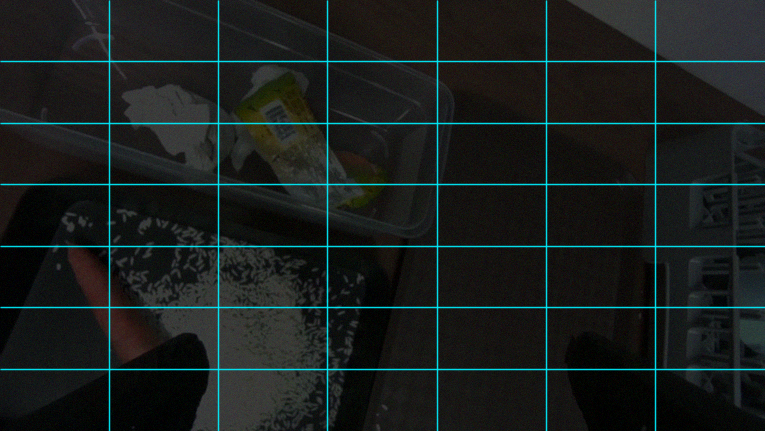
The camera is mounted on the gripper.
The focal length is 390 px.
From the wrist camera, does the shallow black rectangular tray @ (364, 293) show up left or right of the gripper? That's left.
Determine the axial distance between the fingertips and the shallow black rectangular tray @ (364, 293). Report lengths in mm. 227 mm more.
